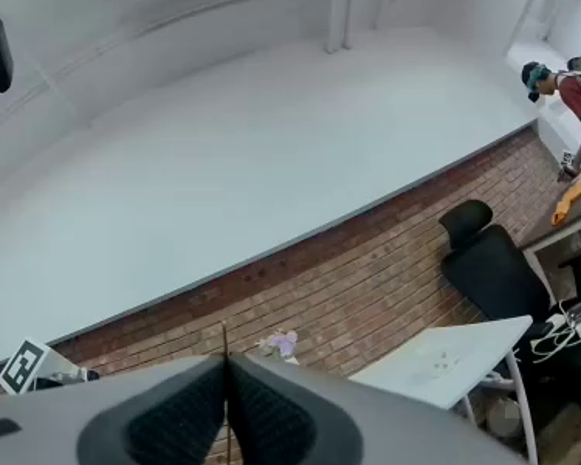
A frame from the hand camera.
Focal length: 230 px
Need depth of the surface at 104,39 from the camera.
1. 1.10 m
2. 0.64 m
1.
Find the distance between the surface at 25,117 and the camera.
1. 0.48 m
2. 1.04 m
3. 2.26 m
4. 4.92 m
2.
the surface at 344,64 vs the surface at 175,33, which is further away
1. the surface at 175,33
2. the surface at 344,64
2.
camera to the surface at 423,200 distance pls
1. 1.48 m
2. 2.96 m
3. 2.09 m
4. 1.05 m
1.
